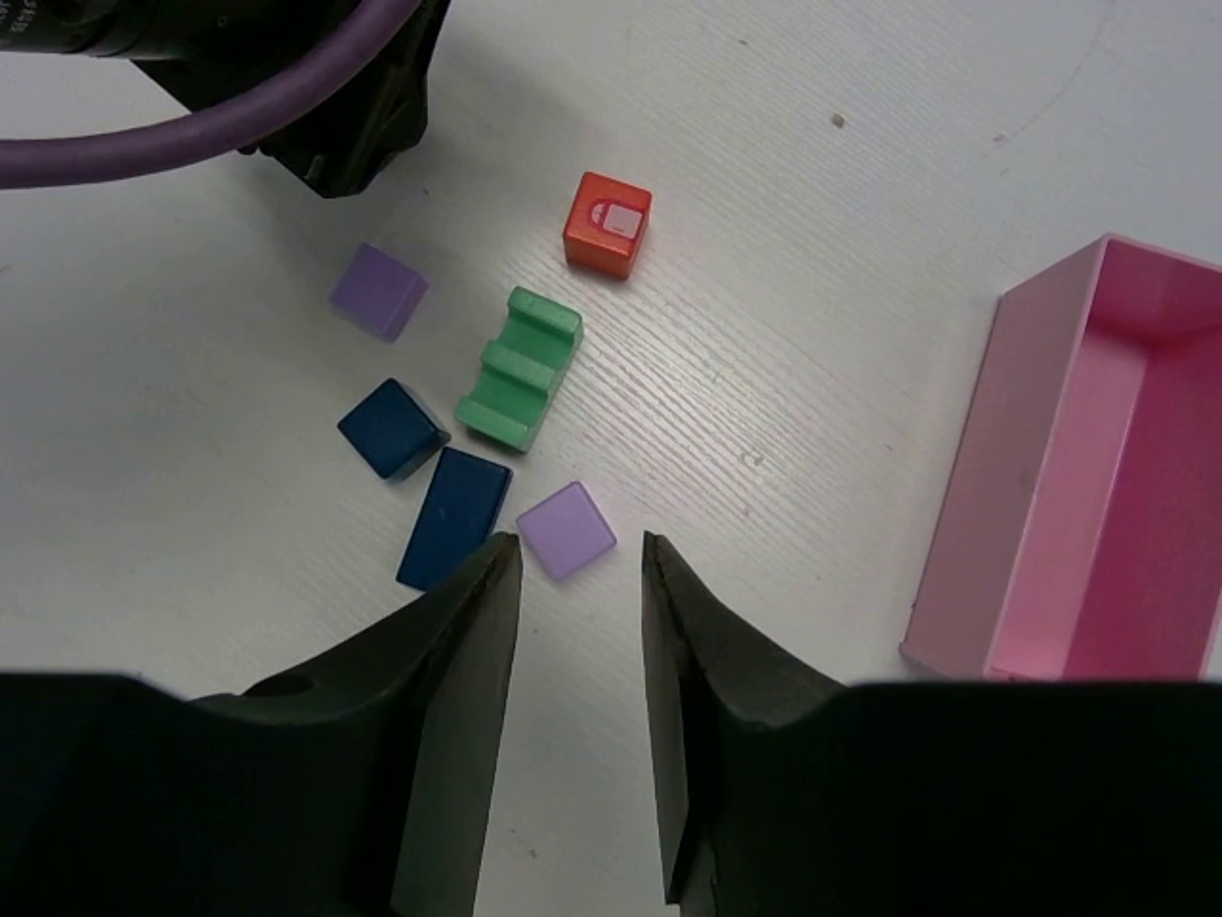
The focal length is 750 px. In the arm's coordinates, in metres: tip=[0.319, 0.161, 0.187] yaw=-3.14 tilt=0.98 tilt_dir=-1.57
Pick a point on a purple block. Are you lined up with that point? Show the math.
Purple block: pixel (566, 530)
Going straight down, the gripper lands at: (592, 546)
Gap right in the picture ≈ -0.010 m
Gap up in the picture ≈ 0.006 m
Picture right, in the arm's axes = (cos(yaw), sin(yaw)) = (cos(-3.14), sin(-3.14)) = (-1.000, -0.002)
Picture up, in the arm's axes = (-sin(yaw), cos(yaw)) = (0.002, -1.000)
Move = gap right × picture right + gap up × picture up = -0.010 × (-1.000, -0.002) + 0.006 × (0.002, -1.000) = (0.010, -0.006) m
Goal = tip + move = (0.319, 0.161) + (0.010, -0.006) = (0.329, 0.155) m
Length of the move = √(0.010² + (-0.006)²) = 0.012 m
Lined up (within 0.02 m)? 0.012 < 0.02, so yes
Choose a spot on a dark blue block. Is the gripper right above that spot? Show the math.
Dark blue block: pixel (388, 428)
Going straight down, the gripper lands at: (592, 546)
Gap right in the picture ≈ -0.081 m
Gap up in the picture ≈ 0.045 m
Picture right, in the arm's axes = (cos(yaw), sin(yaw)) = (cos(-3.14), sin(-3.14)) = (-1.000, -0.002)
Picture up, in the arm's axes = (-sin(yaw), cos(yaw)) = (0.002, -1.000)
Move = gap right × picture right + gap up × picture up = -0.081 × (-1.000, -0.002) + 0.045 × (0.002, -1.000) = (0.081, -0.045) m
Goal = tip + move = (0.319, 0.161) + (0.081, -0.045) = (0.400, 0.116) m
Length of the move = √(0.081² + (-0.045)²) = 0.093 m
Lined up (within 0.02 m)? 0.093 ≥ 0.02, so no
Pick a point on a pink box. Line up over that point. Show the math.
Pink box: pixel (1075, 562)
Going straight down, the gripper lands at: (592, 546)
Gap right in the picture ≈ 0.210 m
Gap up in the picture ≈ -0.006 m
Picture right, in the arm's axes = (cos(yaw), sin(yaw)) = (cos(-3.14), sin(-3.14)) = (-1.000, -0.002)
Picture up, in the arm's axes = (-sin(yaw), cos(yaw)) = (0.002, -1.000)
Move = gap right × picture right + gap up × picture up = 0.210 × (-1.000, -0.002) + (-0.006) × (0.002, -1.000) = (-0.210, 0.006) m
Goal = tip + move = (0.319, 0.161) + (-0.210, 0.006) = (0.109, 0.167) m
Length of the move = √((-0.210)² + 0.006²) = 0.210 m
Lined up to begin with (within 0.02 m)? 0.210 ≥ 0.02, so no
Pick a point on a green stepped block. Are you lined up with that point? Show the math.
Green stepped block: pixel (527, 362)
Going straight down, the gripper lands at: (592, 546)
Gap right in the picture ≈ -0.026 m
Gap up in the picture ≈ 0.072 m
Picture right, in the arm's axes = (cos(yaw), sin(yaw)) = (cos(-3.14), sin(-3.14)) = (-1.000, -0.002)
Picture up, in the arm's axes = (-sin(yaw), cos(yaw)) = (0.002, -1.000)
Move = gap right × picture right + gap up × picture up = -0.026 × (-1.000, -0.002) + 0.072 × (0.002, -1.000) = (0.026, -0.072) m
Goal = tip + move = (0.319, 0.161) + (0.026, -0.072) = (0.345, 0.089) m
Length of the move = √(0.026² + (-0.072)²) = 0.077 m
Lined up (within 0.02 m)? 0.077 ≥ 0.02, so no
